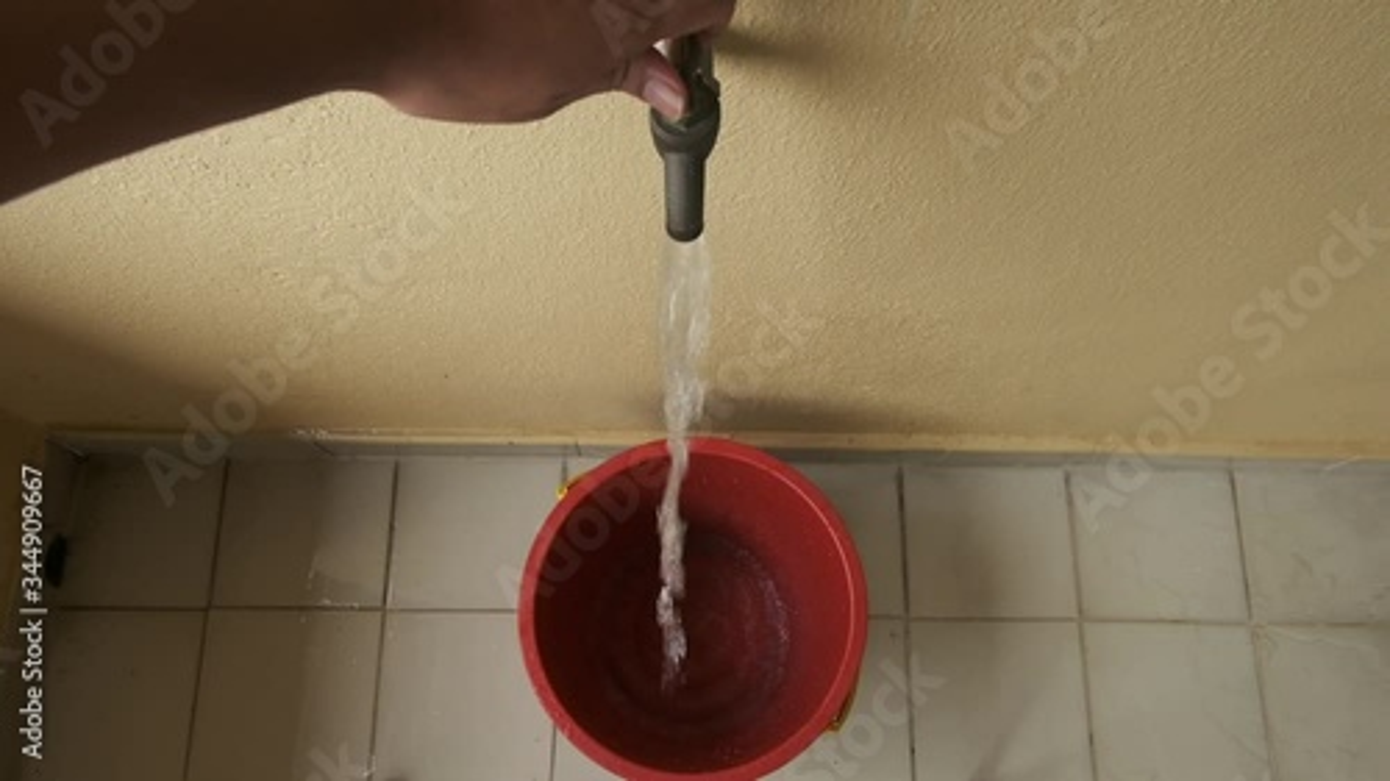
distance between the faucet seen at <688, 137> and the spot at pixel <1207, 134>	28 centimetres.
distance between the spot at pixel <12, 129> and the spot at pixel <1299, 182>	62 centimetres.
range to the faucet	69 centimetres.
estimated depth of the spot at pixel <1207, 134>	78 centimetres.
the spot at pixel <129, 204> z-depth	84 centimetres.
